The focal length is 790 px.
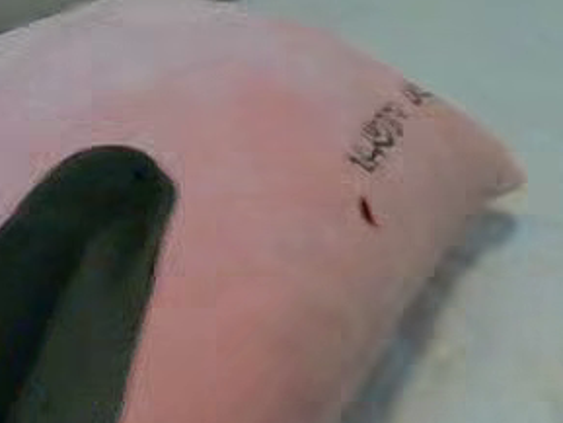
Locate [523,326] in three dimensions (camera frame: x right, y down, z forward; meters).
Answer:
(0.113, 0.054, 0.375)

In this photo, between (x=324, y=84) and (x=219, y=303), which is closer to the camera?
(x=219, y=303)

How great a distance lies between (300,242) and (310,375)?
1.68 inches

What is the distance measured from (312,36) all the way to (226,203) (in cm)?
12.9

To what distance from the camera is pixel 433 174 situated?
0.34 metres

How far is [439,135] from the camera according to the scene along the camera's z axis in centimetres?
35.2

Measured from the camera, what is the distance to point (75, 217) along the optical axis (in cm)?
8.3

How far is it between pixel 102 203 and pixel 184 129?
20.0 centimetres

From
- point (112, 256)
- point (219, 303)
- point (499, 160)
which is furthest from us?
point (499, 160)

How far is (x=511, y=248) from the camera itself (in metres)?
0.43

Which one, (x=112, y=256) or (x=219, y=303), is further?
(x=219, y=303)

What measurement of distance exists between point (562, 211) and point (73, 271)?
1.369 feet

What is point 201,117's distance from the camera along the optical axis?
29.1cm

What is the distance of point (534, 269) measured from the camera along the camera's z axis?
0.41 meters

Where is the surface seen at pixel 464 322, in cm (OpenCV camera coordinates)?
(8.7, 5.2, 38.0)

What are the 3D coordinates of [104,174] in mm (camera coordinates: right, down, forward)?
(-21, -4, 95)

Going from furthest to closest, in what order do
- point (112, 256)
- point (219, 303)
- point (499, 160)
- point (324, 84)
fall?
point (499, 160) > point (324, 84) > point (219, 303) > point (112, 256)

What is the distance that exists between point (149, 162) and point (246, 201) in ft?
0.53

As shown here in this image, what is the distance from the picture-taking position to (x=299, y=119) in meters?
0.30

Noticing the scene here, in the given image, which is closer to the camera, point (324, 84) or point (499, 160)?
point (324, 84)

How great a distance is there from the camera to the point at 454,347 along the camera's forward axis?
0.37 metres

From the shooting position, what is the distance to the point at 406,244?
1.000 ft

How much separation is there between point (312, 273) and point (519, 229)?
0.22m
